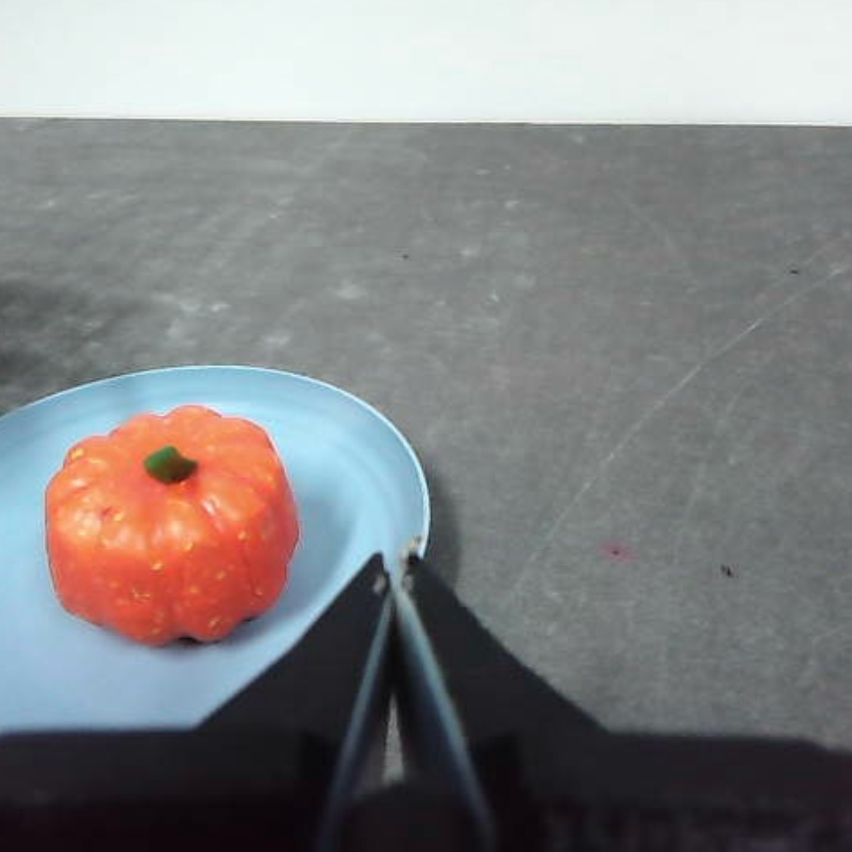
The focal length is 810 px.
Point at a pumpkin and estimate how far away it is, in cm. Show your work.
Pixel: (170, 510)
Edge pixels: (45, 533), (297, 516)
Apparent size = √((297 - 45)² + (533 - 516)²) = 253 px
Physical size ≈ 7.6 cm
Distance from the camera = focal length · physical size / apparent size = 810 · 7.6 / 253 = 24.3 cm
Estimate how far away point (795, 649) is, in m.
0.26
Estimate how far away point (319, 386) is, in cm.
34.6
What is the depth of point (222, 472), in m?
0.25
